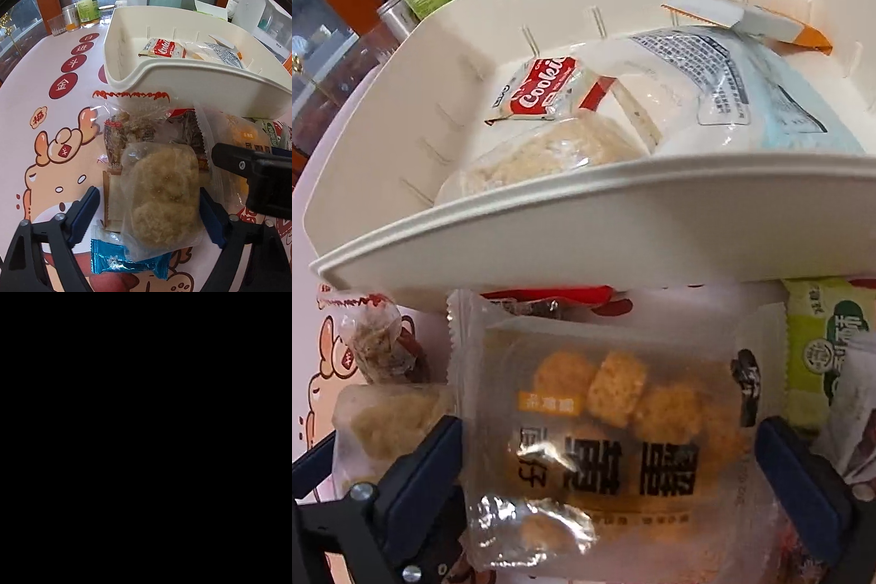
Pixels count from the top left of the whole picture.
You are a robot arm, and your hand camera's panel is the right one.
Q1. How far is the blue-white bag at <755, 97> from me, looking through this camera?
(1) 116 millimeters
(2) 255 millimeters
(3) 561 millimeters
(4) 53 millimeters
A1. (1) 116 millimeters

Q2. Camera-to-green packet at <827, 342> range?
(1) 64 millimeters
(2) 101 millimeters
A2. (2) 101 millimeters

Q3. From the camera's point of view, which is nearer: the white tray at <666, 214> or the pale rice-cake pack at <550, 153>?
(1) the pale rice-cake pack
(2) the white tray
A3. (2) the white tray

